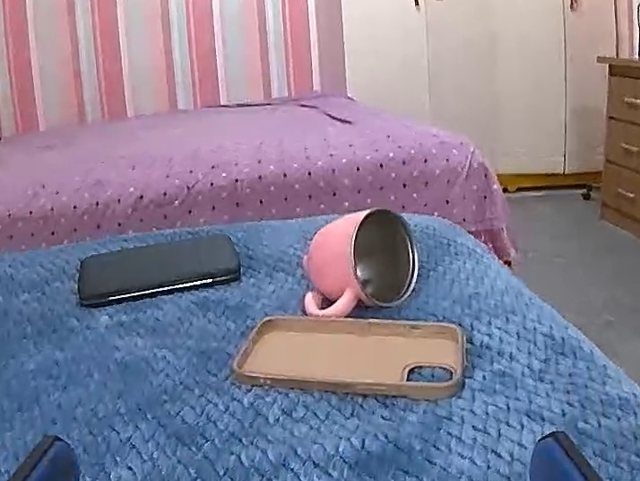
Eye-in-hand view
**The black phone at <124, 275> is the target. Which way does the pink cup at <378, 267> have to move in the image to reach it, right or left?**
Left.

**Does the width of the pink cup at <378, 267> exceed 0.04 m? Return a boolean.**
True

